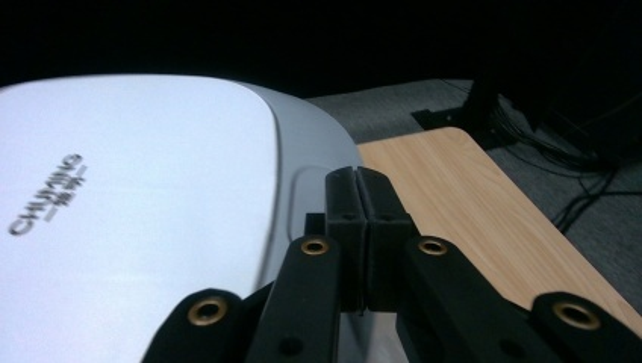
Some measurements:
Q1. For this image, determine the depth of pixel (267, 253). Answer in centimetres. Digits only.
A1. 10.8

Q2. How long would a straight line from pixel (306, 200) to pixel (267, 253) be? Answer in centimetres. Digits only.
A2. 2.6

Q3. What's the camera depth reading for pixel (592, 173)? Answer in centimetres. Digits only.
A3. 133.2

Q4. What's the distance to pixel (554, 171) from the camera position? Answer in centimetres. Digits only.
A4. 133.7

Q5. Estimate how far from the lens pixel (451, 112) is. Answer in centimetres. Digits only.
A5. 154.7

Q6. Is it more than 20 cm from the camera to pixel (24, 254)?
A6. no

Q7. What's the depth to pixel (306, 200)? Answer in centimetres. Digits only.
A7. 12.3

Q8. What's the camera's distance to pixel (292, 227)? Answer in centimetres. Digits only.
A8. 11.4

